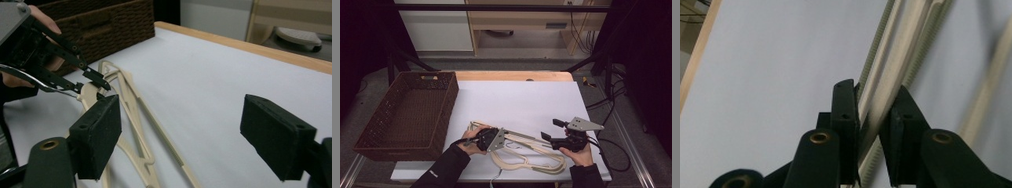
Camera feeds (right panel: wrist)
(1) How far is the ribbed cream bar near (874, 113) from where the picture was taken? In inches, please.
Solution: 3.6 in.
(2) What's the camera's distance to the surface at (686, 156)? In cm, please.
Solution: 31.6 cm.
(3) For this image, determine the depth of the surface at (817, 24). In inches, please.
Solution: 10.4 in.
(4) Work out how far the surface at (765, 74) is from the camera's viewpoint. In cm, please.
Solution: 28.5 cm.
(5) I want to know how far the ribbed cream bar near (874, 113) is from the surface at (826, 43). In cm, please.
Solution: 17.0 cm.
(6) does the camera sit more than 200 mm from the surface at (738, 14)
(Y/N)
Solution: Y.
